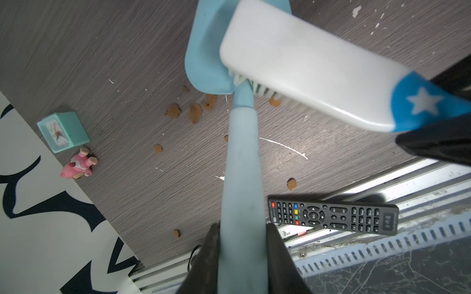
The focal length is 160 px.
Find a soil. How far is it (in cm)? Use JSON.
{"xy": [195, 112], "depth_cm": 25.5}
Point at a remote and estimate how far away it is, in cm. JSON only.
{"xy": [333, 216], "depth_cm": 23.8}
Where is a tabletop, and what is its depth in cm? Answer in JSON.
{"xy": [127, 63], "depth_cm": 26.0}
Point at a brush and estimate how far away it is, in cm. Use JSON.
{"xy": [301, 66], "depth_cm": 8.2}
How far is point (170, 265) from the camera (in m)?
0.375
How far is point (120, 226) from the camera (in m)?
0.375
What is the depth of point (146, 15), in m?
0.233
